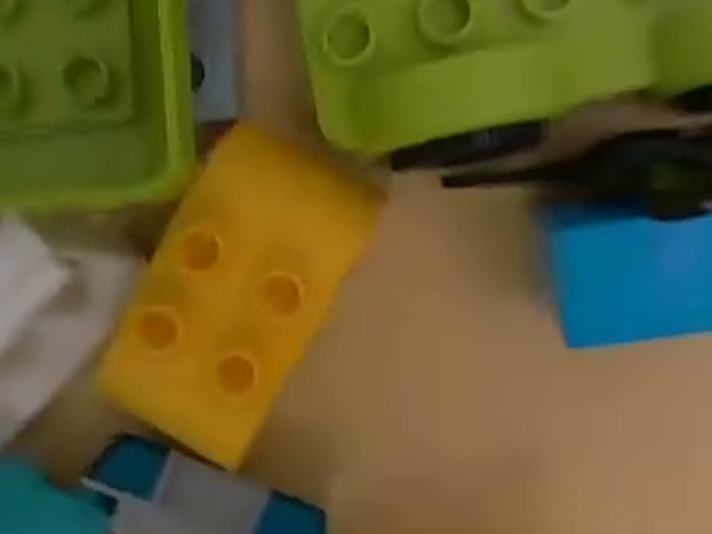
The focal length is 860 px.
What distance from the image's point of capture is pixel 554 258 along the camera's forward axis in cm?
13.8

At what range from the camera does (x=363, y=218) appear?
0.158 metres

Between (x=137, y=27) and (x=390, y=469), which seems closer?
(x=137, y=27)

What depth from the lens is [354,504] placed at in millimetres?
174

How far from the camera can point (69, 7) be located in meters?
0.152

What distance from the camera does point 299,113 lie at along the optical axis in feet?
0.561

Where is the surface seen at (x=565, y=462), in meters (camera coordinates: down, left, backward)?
(0.038, -0.040, -0.170)

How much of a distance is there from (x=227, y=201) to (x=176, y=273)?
0.016 m

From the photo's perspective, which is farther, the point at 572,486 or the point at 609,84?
the point at 572,486

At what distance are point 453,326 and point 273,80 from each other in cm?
6.0

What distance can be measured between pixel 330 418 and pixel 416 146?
0.058 m

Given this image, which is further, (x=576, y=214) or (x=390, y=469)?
(x=390, y=469)

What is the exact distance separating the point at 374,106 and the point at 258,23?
3.9 centimetres

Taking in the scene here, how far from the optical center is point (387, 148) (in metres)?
0.147

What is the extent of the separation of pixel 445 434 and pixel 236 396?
44 millimetres

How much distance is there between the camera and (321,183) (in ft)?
0.519

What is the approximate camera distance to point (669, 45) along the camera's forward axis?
14.6 cm

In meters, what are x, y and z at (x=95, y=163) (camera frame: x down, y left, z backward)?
(-0.019, 0.048, -0.154)

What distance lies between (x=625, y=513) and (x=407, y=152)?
8.2cm

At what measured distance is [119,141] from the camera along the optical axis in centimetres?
15.5

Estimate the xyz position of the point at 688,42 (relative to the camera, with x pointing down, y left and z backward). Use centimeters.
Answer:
(-3.4, -5.1, -14.4)
